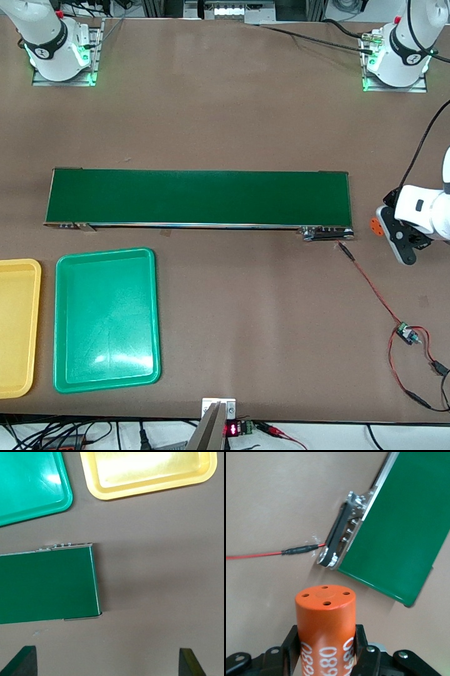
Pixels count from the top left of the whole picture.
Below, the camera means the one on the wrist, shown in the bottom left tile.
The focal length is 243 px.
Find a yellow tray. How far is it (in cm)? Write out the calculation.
Pixel: (143, 452)
Edges: (80, 457), (216, 457)
Apparent size = 216 − 80 = 136 px
Real size ≈ 27.3 cm
Distance from the camera = focal length × real size ÷ apparent size = 243 × 27.3 ÷ 136 = 48.8 cm
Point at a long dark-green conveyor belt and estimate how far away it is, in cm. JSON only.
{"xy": [6, 593], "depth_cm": 50.6}
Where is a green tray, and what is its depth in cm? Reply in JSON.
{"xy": [0, 471], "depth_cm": 51.1}
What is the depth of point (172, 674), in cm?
63.8
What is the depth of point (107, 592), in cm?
57.9
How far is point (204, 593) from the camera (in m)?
0.580
